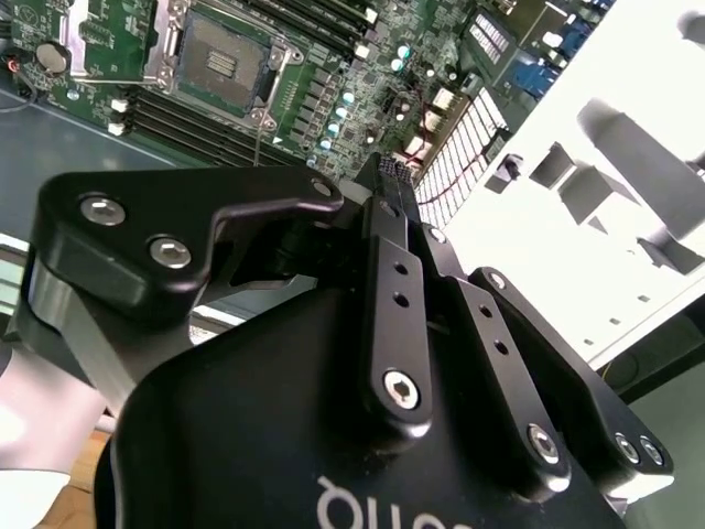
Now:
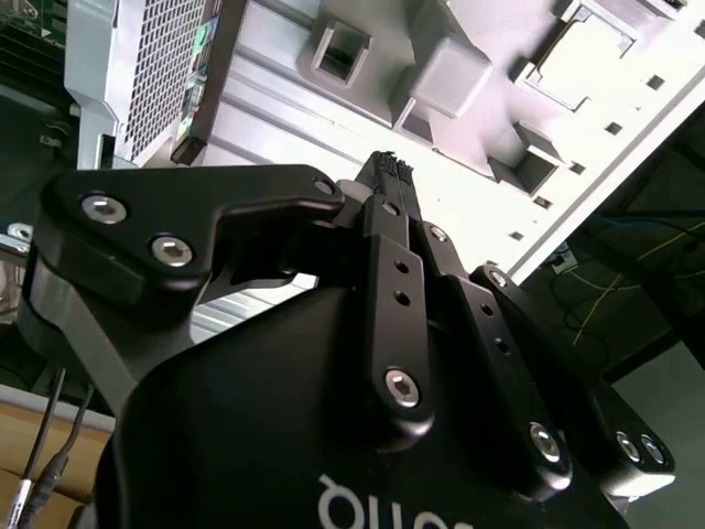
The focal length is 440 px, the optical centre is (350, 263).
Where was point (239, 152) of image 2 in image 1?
hidden
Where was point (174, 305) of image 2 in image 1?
on the gripper
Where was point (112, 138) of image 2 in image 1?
hidden
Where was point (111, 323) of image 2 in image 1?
on the gripper
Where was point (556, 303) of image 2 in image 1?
hidden
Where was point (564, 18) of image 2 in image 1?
out of view
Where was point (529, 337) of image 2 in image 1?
on the gripper
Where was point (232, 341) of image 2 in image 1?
on the gripper
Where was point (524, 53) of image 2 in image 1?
[693, 160]
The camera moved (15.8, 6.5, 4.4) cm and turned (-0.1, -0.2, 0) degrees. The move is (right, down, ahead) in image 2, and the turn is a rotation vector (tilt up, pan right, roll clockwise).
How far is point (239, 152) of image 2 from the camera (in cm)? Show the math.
In image 1: hidden, so can't triangulate
Depth by eye ≈ 37.4 cm
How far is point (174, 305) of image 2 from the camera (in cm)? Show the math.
In image 1: it moves with the camera, so can't triangulate
Depth by eye ≈ 7.3 cm
